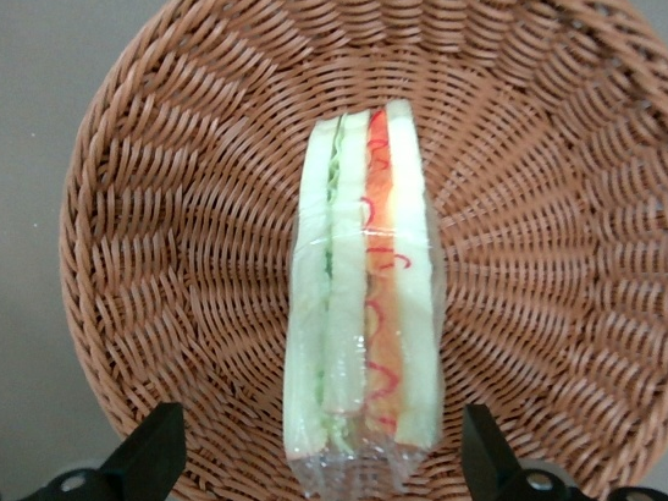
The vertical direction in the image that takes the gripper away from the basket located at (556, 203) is down.
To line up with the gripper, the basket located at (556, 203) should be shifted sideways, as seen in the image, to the left.
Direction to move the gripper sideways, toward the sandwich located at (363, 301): right.
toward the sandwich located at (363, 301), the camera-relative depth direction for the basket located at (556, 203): closer
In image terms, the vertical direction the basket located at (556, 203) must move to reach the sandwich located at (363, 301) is down.
